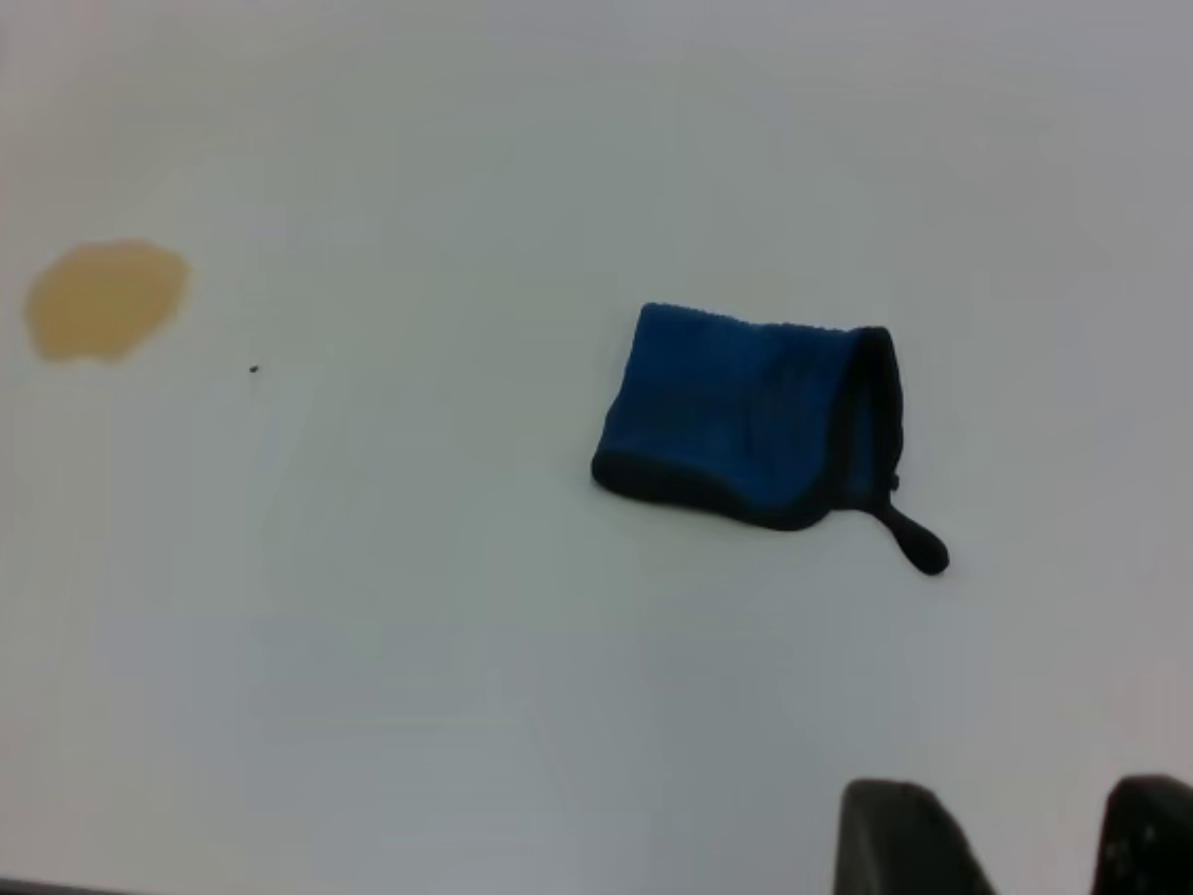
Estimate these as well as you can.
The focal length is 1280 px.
### For a 3 centimeters opening, is the tea stain at <104, 297> narrow enough? Return a boolean.
False

### At what distance from the camera does the tea stain at <104, 297> appear?
The depth is 62.2 centimeters.

